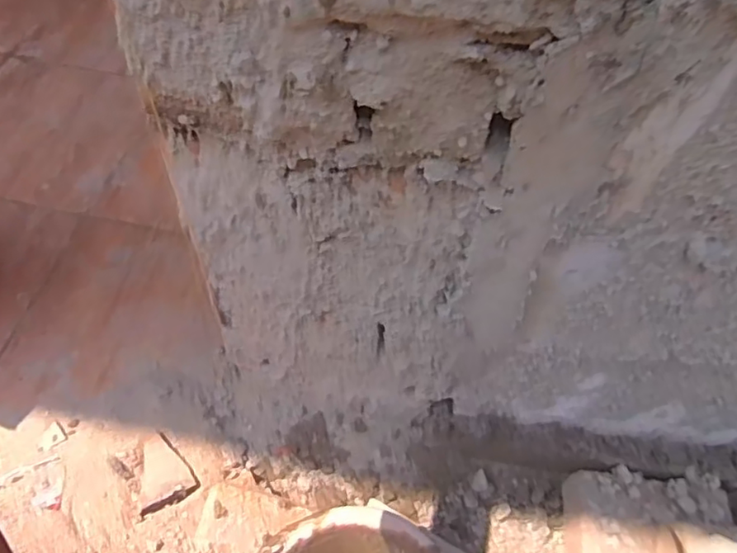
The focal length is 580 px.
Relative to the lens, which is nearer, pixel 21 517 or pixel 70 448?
pixel 21 517

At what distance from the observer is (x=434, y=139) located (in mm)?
417

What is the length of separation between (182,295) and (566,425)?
63.4 cm

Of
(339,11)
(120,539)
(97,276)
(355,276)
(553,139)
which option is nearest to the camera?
(339,11)

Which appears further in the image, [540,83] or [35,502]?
[35,502]

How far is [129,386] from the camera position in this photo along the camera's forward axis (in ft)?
2.866

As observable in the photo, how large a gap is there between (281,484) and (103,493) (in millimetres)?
239

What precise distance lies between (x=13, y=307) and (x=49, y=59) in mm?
632

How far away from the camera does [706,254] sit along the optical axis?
469mm

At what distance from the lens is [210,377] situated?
2.924 ft

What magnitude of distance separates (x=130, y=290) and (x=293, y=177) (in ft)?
2.057

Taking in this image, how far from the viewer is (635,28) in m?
0.329

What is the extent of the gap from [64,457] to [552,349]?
0.673 metres

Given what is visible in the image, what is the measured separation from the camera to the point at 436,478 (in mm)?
834

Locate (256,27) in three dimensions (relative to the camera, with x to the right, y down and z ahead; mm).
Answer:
(-70, -155, 361)

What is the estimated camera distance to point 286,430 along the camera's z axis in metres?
0.850

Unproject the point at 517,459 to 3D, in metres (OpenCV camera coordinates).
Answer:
(0.202, 0.249, 0.800)

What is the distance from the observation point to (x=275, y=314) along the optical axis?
65.9 centimetres

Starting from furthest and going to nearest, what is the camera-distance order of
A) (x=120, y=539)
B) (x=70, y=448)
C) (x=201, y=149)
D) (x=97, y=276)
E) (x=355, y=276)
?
1. (x=97, y=276)
2. (x=70, y=448)
3. (x=120, y=539)
4. (x=355, y=276)
5. (x=201, y=149)

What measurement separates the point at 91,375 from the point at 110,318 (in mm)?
109

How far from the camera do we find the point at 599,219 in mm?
449

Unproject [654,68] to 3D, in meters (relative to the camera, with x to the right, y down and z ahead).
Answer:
(0.165, -0.120, 0.341)

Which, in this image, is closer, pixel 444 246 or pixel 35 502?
pixel 444 246
